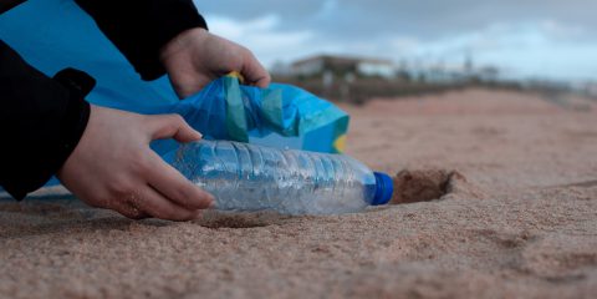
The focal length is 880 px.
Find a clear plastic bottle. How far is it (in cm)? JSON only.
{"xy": [280, 180], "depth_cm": 108.5}
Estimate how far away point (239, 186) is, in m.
1.065
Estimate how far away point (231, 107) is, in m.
1.060
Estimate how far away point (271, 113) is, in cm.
108.7
